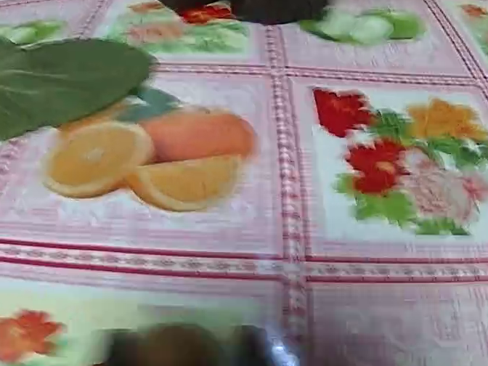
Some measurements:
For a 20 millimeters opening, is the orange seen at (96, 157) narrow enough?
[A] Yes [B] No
[B]
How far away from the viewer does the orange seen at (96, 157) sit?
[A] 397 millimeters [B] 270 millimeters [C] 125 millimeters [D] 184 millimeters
[D]
